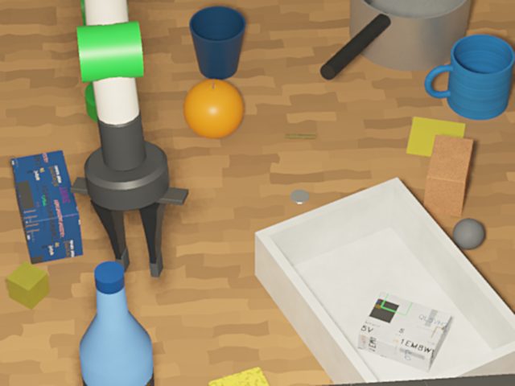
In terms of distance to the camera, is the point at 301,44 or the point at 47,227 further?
the point at 301,44

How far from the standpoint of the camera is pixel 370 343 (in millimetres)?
2012

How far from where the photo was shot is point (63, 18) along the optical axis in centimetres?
246.4

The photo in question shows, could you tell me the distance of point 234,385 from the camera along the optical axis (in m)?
1.954

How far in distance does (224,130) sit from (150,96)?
14.8cm

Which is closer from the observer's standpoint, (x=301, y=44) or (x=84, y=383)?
(x=84, y=383)

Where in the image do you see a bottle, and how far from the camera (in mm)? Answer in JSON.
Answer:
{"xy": [115, 337], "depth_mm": 1750}

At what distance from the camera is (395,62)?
2376 millimetres

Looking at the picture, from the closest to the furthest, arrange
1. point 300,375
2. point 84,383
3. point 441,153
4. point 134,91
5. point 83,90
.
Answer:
1. point 134,91
2. point 84,383
3. point 300,375
4. point 441,153
5. point 83,90

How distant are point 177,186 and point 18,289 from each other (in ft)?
0.898

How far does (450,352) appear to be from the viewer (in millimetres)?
2023

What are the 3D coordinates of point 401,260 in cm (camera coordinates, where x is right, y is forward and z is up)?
(17.9, 212.7, -8.4)

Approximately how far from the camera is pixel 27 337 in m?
2.043

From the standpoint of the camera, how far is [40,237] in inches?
82.50

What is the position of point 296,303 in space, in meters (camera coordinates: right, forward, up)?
(0.046, 2.016, -0.130)

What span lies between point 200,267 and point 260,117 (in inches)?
11.23

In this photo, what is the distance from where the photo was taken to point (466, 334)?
2044 mm

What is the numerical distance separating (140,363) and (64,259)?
390mm

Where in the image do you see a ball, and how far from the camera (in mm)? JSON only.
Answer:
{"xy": [468, 234], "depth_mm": 2117}
